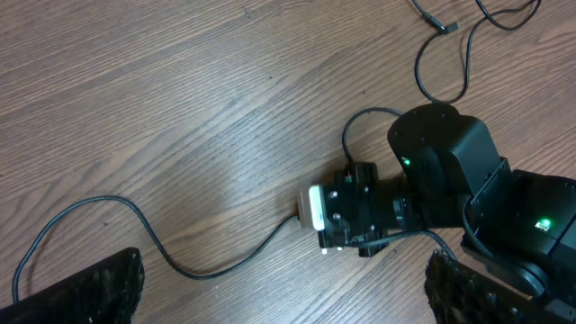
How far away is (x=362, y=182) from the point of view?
0.318 metres

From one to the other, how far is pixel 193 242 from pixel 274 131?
6.91 inches

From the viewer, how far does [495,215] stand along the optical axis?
0.232 metres

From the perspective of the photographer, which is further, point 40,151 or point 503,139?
point 503,139

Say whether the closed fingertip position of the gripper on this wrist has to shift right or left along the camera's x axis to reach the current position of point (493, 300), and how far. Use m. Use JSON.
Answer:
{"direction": "right", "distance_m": 0.048}

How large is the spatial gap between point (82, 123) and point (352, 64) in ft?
1.180

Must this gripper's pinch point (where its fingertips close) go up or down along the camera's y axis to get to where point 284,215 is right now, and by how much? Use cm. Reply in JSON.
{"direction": "down", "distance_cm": 3.7}

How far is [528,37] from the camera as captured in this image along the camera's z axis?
496 millimetres

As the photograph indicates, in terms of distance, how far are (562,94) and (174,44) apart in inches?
25.22

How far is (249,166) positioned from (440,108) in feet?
0.770

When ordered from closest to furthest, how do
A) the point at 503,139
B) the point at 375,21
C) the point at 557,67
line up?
the point at 375,21
the point at 503,139
the point at 557,67

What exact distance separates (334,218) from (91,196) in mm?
284

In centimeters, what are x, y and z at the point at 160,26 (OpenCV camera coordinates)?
(-16.3, -17.2, 36.9)

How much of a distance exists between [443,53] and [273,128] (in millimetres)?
299

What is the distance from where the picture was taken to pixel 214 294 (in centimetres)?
36.9

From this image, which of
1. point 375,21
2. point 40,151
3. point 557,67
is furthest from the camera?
point 557,67

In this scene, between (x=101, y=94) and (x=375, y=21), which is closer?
(x=101, y=94)

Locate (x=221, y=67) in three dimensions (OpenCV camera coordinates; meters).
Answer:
(-0.088, -0.125, 0.383)

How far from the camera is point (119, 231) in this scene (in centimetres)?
34.8

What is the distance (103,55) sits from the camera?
0.353 metres

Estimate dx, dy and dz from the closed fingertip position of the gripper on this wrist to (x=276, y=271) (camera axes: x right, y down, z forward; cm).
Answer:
(-1.5, 11.0, 29.2)

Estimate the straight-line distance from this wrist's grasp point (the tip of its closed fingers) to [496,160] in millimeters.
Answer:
216

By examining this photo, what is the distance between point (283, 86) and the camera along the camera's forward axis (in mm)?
400

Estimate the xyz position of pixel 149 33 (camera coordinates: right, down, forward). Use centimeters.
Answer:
(-17.5, -16.2, 36.6)

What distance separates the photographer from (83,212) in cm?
34.1

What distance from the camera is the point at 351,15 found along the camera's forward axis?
1.398 feet

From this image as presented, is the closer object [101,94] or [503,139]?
[101,94]
